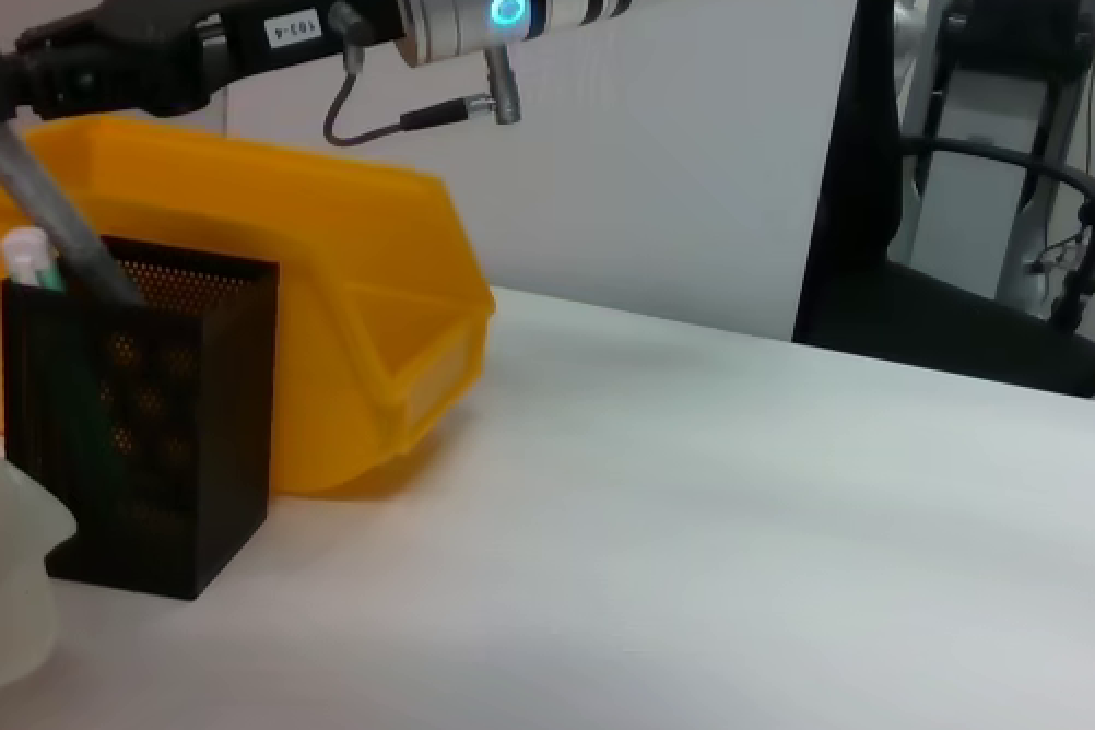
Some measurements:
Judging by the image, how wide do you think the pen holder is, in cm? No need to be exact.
In reality, the pen holder is 10 centimetres wide.
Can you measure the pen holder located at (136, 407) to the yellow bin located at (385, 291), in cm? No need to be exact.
Measured point to point, the pen holder located at (136, 407) and the yellow bin located at (385, 291) are 20 centimetres apart.
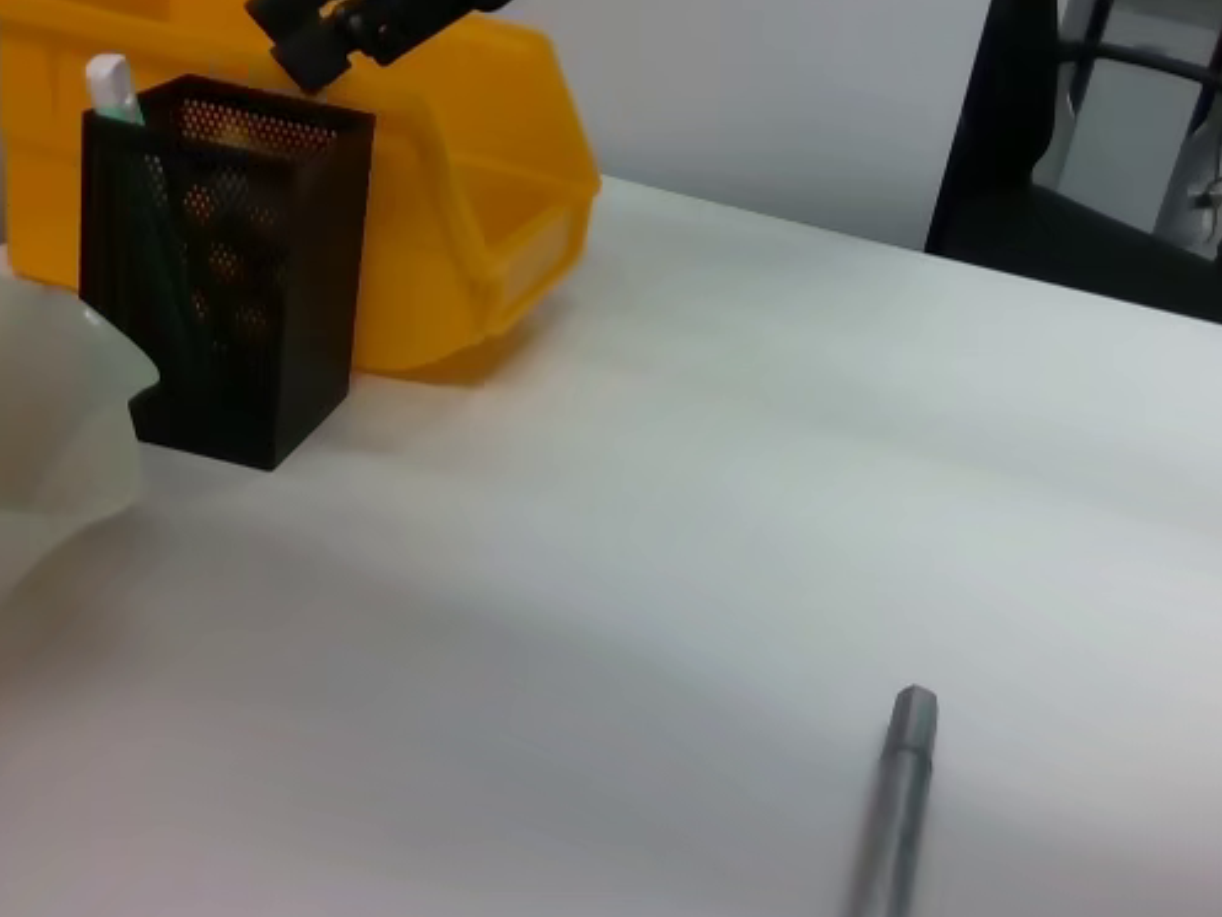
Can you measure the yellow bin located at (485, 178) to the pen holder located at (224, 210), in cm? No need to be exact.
Measured point to point, the yellow bin located at (485, 178) and the pen holder located at (224, 210) are 20 centimetres apart.
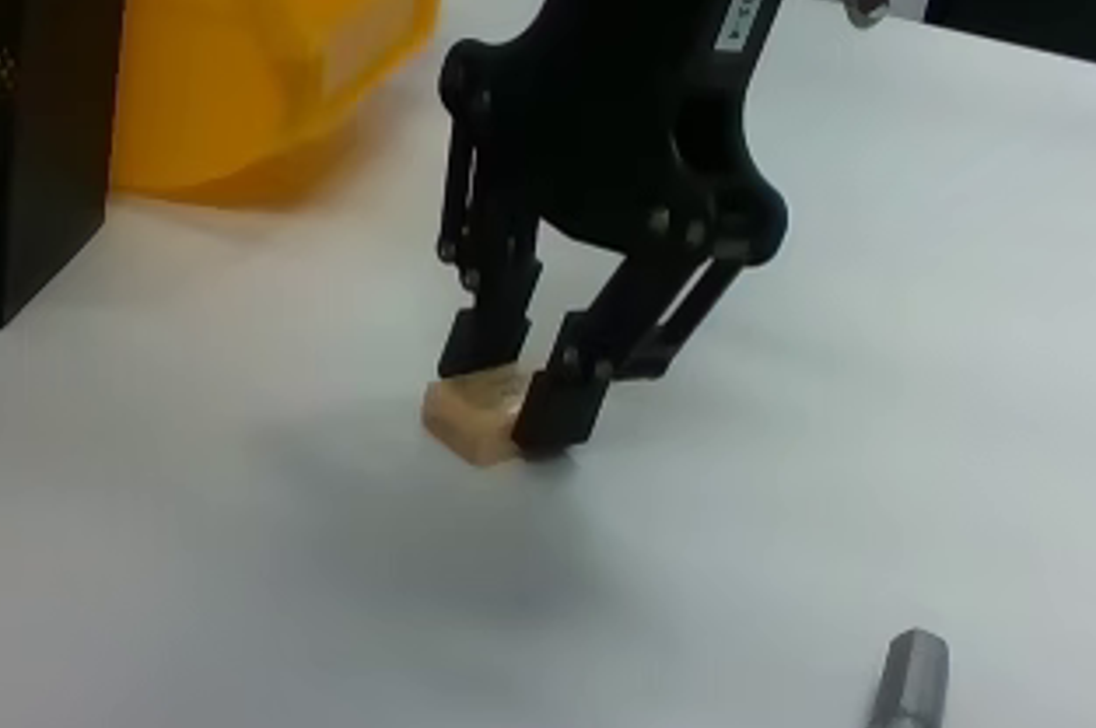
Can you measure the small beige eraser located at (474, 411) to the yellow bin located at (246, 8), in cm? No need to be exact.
Measured point to point, the small beige eraser located at (474, 411) and the yellow bin located at (246, 8) are 13 centimetres apart.
